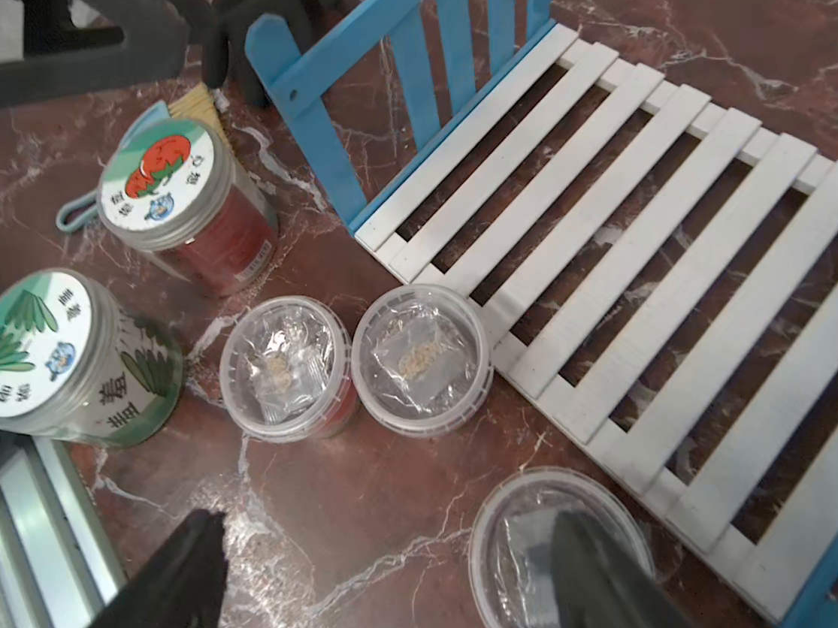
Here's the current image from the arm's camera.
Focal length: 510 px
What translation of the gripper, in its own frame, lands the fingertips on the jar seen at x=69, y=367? The gripper should go 16.6 cm to the left, 8.3 cm down and 14.3 cm forward.
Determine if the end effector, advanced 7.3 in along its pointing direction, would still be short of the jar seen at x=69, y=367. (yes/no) No
